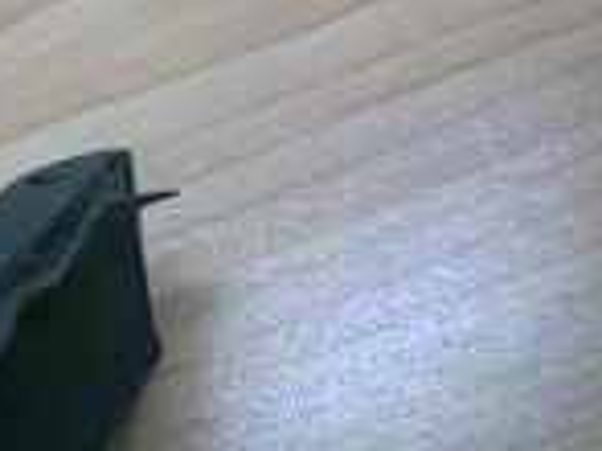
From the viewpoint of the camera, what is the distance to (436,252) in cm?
10.8

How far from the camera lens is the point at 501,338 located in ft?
0.335

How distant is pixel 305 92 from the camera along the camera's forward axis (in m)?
0.120

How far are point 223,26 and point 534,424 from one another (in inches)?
2.68

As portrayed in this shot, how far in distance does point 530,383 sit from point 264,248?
3.6 centimetres

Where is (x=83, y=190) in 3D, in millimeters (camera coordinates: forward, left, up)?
(85, 19, 3)

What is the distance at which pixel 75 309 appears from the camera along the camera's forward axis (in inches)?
3.15

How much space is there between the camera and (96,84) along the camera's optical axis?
124mm

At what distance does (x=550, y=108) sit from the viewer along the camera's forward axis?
11.5cm

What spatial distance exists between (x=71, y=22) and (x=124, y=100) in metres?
0.016

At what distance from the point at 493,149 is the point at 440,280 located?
0.020 meters

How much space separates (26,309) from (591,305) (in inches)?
2.49

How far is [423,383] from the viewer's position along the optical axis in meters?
0.101

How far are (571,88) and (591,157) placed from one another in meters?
0.011

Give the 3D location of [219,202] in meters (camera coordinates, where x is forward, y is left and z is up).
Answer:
(0.114, 0.010, 0.003)

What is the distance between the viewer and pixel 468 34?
121 mm

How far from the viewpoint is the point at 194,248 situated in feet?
0.367

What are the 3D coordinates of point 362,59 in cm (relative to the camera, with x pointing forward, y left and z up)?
(12.1, -0.9, 2.3)
